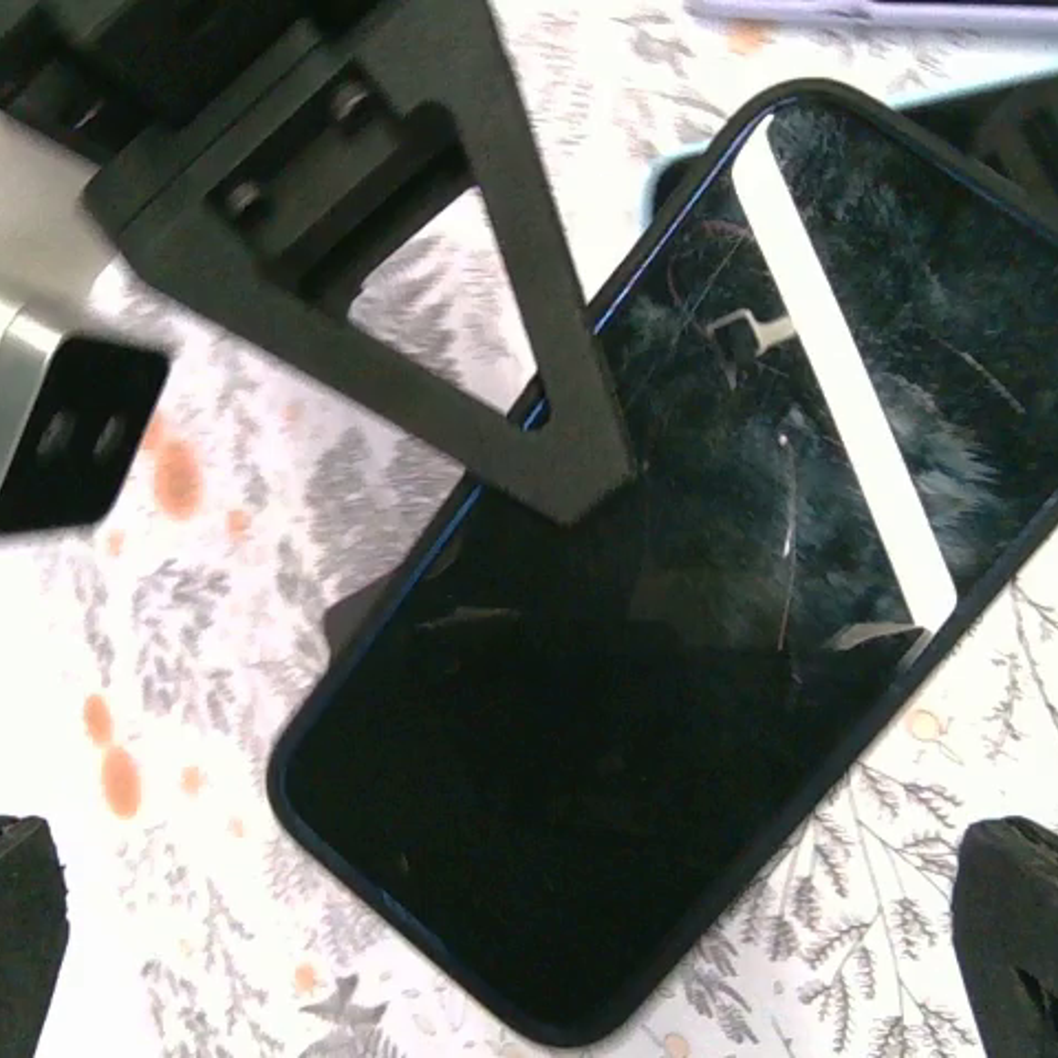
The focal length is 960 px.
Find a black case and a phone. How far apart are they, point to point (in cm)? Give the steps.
Black case: at (1043, 519), depth ≈ 13.7 cm
Phone: at (616, 682), depth ≈ 15.1 cm
Difference in the image plane ≈ 6.5 cm
Depth difference = 15.1 - 13.7 = 1.4 cm
Straight-line distance = √(difference in the image plane² + depth difference²) = √(6.5² + 1.4²) = 6.6 cm
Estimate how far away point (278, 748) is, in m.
0.16
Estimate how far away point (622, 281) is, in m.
0.15
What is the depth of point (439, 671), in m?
0.16
